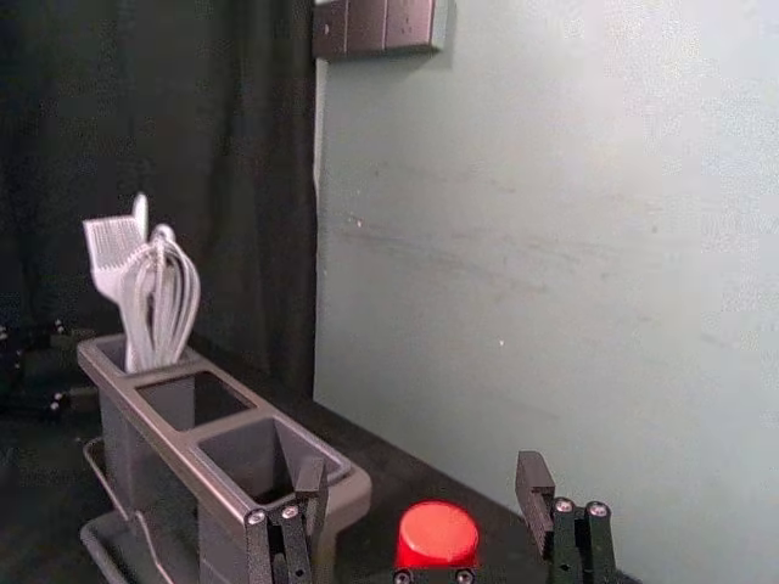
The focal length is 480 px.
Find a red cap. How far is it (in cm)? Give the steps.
Pixel: (440, 534)
Edges: (399, 534), (477, 534)
Span in pixels = 477 - 399 = 78 px
True span ~ 2.9 cm
Depth = focal length * true span / span in pixels = 480 * 2.9 / 78 = 17.8 cm
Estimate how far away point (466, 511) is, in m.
0.438
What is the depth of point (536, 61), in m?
0.652
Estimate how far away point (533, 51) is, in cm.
65.2
